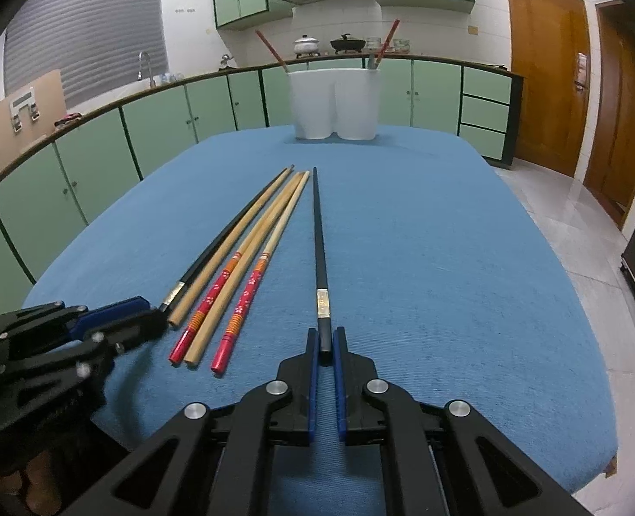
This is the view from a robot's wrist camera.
depth from camera for the point at (x=226, y=267)
In inches, please. -> 6.9
depth from camera for the point at (x=379, y=201)
In inches, please. -> 9.3
depth from camera for the point at (x=481, y=154)
In inches, please. -> 64.9
